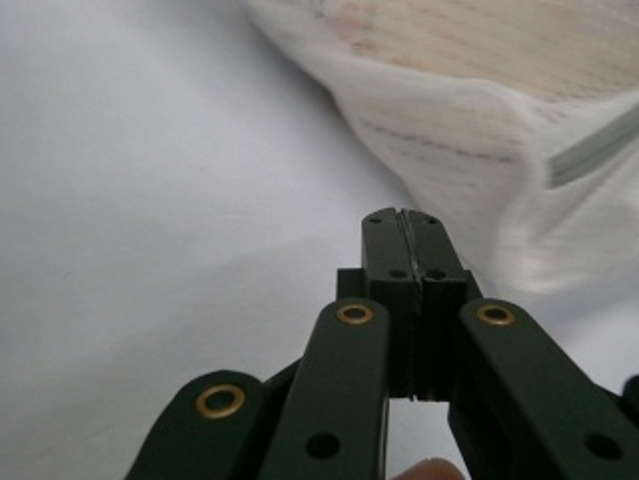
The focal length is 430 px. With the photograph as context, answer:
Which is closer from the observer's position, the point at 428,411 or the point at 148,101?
the point at 428,411

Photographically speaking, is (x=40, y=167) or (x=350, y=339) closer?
(x=350, y=339)

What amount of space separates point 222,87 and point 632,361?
192 mm

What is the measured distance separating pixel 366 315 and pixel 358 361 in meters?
0.01

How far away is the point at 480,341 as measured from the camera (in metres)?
0.07

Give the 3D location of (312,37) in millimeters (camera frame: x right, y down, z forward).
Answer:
(-2, -80, 170)

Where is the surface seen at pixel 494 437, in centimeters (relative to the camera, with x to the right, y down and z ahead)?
(2.7, 3.0, 6.4)

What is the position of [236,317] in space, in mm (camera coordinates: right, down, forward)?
(-23, 22, 124)

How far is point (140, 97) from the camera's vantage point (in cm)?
16.8

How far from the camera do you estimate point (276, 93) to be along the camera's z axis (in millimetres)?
191

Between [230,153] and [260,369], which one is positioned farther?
[230,153]

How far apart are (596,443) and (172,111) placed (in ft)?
0.54

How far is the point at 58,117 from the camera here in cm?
15.1

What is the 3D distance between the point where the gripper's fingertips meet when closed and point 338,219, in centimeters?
4.9

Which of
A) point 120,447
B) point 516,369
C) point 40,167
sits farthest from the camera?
point 40,167

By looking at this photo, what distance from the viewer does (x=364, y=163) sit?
0.18 meters

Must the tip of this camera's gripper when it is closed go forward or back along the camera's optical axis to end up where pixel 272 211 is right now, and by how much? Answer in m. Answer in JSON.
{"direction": "forward", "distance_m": 0.040}

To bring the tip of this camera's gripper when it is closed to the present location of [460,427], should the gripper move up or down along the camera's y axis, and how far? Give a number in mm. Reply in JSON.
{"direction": "down", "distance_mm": 27}

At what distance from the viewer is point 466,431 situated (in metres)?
0.07

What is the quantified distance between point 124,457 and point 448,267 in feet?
0.26

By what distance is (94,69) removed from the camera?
0.17m

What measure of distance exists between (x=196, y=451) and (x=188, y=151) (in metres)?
0.12

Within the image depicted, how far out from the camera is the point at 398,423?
10.6 cm

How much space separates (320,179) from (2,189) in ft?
0.32

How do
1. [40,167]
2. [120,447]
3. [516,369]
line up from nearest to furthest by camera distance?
[516,369], [120,447], [40,167]

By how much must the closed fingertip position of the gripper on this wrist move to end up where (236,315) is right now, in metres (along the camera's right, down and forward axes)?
(-0.043, 0.015, 0.013)

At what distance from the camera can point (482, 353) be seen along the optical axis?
0.209ft
